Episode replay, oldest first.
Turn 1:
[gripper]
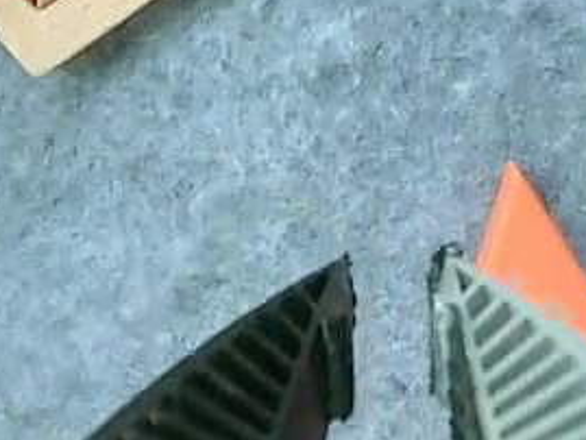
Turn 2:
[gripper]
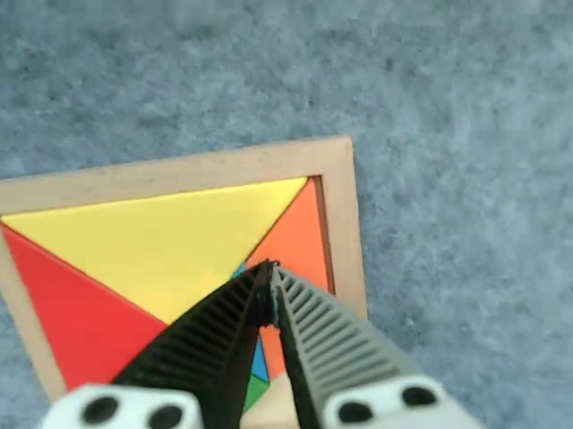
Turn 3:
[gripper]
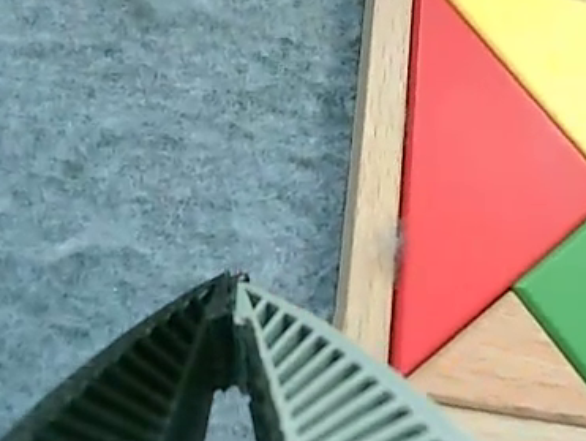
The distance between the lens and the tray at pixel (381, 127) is one hundred fifty-six millimetres.
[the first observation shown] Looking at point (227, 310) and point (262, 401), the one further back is point (227, 310).
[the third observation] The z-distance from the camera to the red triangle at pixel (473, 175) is one hundred fifty-six millimetres.
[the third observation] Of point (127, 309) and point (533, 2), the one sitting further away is point (533, 2).
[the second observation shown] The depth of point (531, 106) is one hundred twenty-one millimetres.
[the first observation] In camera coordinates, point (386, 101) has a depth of one hundred ninety-five millimetres.
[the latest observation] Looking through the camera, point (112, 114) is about one hundred fifty-four millimetres away.
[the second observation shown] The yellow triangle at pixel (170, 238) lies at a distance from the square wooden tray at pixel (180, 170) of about twenty-two millimetres.
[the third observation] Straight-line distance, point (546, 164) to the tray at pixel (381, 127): thirty-eight millimetres.
